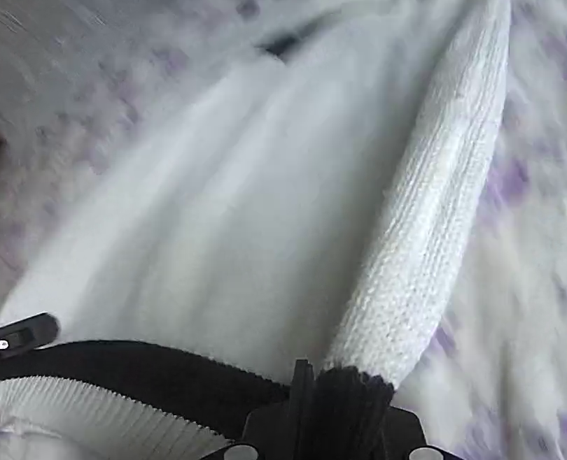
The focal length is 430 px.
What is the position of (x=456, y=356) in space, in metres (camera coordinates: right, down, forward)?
(0.052, 0.038, 0.119)

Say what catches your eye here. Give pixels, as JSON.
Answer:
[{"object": "black band", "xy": [351, 412]}, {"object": "garment", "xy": [205, 209]}]

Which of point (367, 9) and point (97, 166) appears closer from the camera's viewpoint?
point (367, 9)

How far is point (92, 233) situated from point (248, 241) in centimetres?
12.9

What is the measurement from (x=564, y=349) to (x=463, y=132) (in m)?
0.078

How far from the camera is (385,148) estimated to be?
7.26 inches

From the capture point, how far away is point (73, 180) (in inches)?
19.28

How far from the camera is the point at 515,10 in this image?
0.195 meters

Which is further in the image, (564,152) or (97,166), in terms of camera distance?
(97,166)

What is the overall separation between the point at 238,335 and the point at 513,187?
0.121 metres

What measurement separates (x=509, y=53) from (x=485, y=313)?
5.30 inches

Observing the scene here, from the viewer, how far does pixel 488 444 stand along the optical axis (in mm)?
99

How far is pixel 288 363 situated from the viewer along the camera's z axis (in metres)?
0.151

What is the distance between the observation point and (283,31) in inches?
13.15

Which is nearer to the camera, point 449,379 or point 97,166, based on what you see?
point 449,379

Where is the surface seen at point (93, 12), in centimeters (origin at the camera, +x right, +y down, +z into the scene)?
(-46.0, -51.7, 86.5)

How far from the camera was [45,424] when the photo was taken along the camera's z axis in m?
0.183

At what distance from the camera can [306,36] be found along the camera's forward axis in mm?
312
